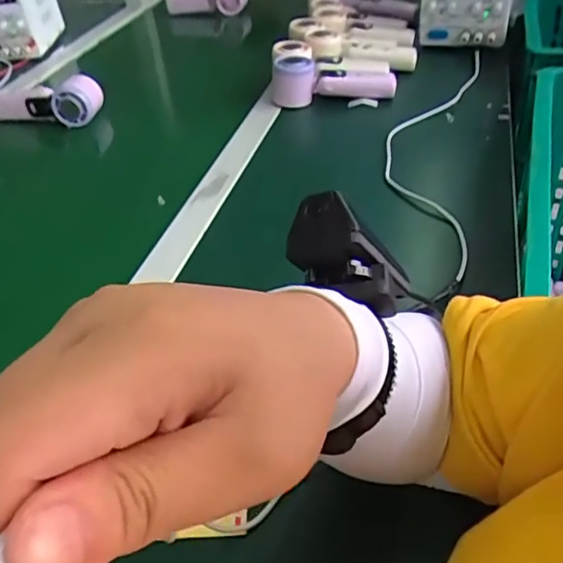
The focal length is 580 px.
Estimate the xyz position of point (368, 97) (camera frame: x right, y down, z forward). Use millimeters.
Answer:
(117, -249, 780)

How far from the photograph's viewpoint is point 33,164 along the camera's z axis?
0.904 meters

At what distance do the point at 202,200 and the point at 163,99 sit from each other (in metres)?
1.175

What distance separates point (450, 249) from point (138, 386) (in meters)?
0.505

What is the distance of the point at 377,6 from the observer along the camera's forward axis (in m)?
1.019

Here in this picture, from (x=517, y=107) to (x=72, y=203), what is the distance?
680 mm

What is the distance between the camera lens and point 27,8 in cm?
105.7

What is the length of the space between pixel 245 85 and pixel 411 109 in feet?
1.290

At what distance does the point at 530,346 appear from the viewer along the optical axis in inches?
10.11

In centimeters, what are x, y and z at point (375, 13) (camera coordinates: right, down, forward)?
(16.3, -46.7, 100.6)

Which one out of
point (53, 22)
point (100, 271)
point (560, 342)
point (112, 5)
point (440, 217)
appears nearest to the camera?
point (560, 342)

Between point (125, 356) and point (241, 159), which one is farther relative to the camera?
point (241, 159)

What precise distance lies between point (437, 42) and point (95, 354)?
2.940 feet

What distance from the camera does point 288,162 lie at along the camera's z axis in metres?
0.722

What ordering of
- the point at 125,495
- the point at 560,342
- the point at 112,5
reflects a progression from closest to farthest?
the point at 125,495, the point at 560,342, the point at 112,5

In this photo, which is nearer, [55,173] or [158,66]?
[55,173]

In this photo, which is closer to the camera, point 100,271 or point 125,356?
point 125,356

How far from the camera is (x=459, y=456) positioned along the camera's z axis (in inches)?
11.50

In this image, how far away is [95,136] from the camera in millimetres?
868

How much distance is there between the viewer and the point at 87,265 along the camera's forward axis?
1.002 meters

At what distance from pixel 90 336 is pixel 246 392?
0.037 metres

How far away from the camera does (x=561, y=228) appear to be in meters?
0.816

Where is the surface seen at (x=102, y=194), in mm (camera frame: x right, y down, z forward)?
(-282, -136, 907)
